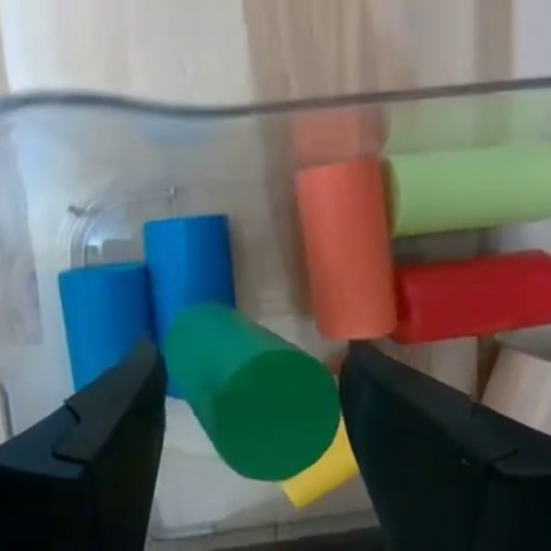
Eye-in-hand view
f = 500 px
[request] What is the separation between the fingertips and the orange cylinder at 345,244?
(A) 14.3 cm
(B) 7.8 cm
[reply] B
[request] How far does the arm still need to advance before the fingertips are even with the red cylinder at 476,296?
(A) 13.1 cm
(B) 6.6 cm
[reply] B
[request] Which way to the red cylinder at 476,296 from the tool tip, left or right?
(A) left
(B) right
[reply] B
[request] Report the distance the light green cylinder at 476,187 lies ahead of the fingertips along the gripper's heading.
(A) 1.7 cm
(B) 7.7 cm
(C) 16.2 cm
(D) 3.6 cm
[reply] B
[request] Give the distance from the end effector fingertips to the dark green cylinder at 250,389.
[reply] 0.7 cm.
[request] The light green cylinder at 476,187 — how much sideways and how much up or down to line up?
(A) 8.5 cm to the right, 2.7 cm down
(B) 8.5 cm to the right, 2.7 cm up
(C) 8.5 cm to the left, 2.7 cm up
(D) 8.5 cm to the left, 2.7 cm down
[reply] B
